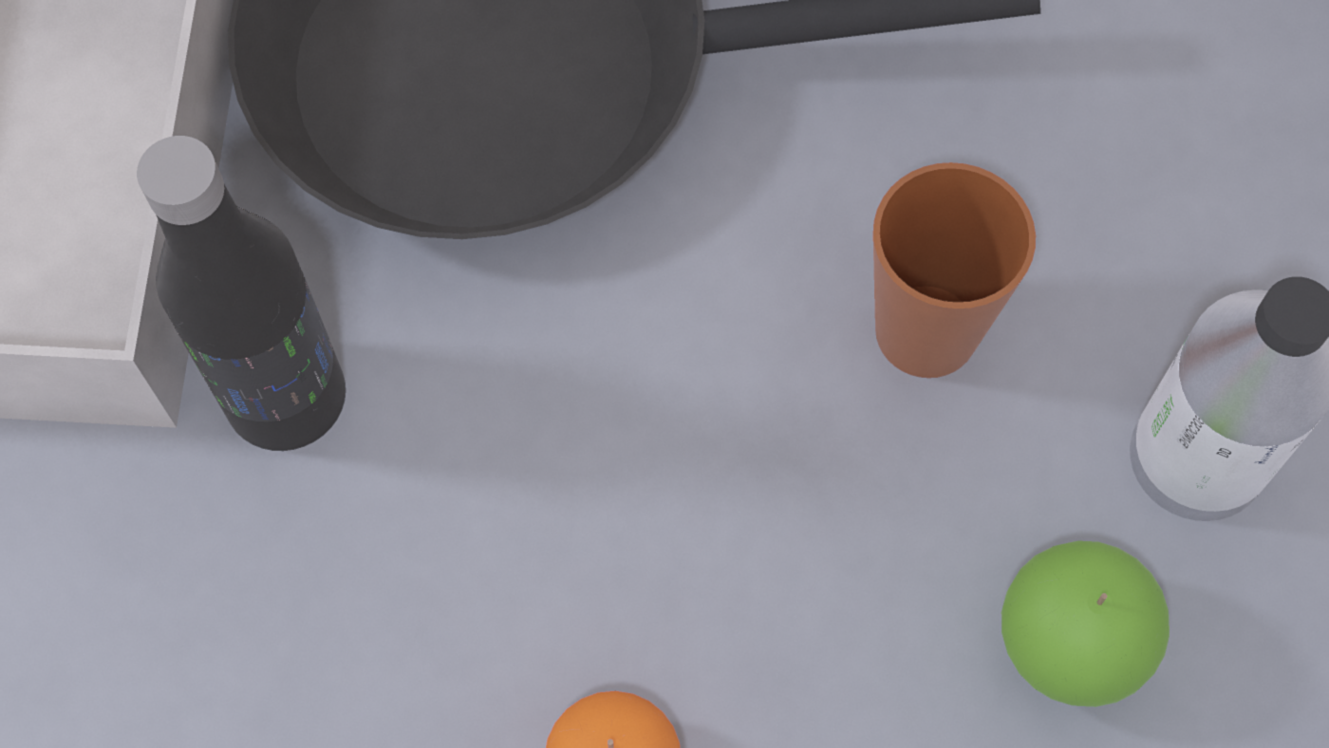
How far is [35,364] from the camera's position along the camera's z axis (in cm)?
90.9

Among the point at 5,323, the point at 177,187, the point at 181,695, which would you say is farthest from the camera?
the point at 5,323

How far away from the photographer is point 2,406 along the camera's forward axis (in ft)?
3.160

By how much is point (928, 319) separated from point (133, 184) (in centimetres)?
41.5

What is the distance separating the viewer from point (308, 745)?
3.006 ft

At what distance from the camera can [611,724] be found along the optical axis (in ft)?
2.835

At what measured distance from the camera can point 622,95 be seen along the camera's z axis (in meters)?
1.040

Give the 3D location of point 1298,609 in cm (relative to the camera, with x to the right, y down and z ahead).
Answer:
(29.6, 11.0, 93.8)

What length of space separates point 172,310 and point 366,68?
0.819ft

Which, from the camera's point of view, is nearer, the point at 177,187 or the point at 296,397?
the point at 177,187

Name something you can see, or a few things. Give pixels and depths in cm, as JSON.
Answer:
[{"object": "cup", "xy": [946, 259], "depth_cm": 97.4}]

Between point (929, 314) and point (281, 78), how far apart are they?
1.206 ft

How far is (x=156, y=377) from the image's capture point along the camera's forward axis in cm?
93.6

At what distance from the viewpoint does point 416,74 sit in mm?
1046

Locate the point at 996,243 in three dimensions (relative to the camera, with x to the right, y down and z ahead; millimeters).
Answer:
(155, -61, 935)

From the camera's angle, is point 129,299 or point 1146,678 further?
point 129,299

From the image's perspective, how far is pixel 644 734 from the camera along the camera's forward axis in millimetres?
864

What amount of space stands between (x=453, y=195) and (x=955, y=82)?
268 millimetres
